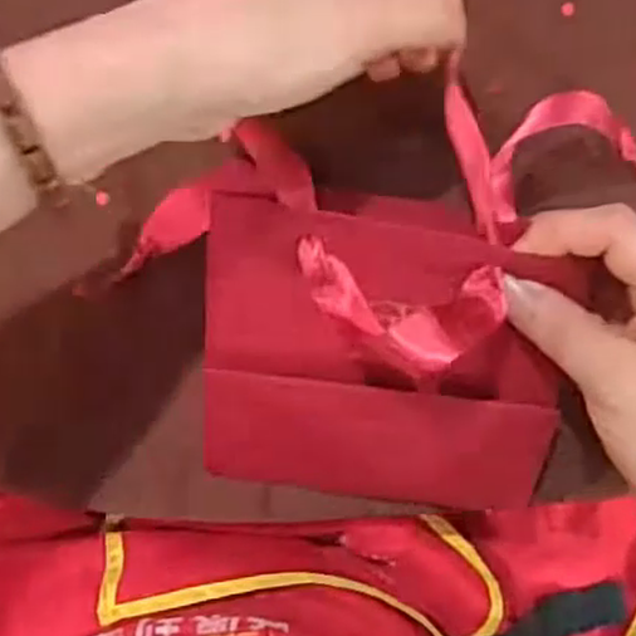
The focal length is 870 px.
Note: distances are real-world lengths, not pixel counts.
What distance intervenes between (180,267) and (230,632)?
0.154m

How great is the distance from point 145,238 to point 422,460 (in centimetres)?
14.2

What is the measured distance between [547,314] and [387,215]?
0.219 feet

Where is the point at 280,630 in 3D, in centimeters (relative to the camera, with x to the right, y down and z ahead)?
(-1.5, 13.3, 37.7)

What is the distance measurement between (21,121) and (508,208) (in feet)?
0.556

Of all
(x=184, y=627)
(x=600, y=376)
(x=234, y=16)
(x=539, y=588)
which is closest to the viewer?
(x=234, y=16)

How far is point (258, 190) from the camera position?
30.4 cm

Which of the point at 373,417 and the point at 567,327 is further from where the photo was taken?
the point at 373,417

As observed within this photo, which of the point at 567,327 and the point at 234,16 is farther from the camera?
the point at 567,327

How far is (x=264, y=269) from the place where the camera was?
0.313 meters

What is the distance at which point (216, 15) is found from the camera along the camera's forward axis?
0.232 m

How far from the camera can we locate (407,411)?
1.123 feet

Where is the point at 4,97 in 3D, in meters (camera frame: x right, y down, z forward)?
(-0.077, -0.054, 0.212)

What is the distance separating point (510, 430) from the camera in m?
0.339

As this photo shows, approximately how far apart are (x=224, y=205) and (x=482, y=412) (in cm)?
12.7

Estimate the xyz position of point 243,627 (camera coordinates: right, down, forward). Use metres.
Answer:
(-0.031, 0.131, 0.375)

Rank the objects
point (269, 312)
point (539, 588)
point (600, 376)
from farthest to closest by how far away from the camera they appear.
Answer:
point (539, 588)
point (269, 312)
point (600, 376)

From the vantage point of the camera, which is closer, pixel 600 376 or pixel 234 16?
pixel 234 16

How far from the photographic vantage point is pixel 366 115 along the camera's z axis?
35.4cm

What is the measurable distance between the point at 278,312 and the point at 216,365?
1.43 inches

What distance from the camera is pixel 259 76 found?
23.8cm

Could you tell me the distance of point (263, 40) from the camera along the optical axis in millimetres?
235

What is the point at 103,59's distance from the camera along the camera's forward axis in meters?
0.222
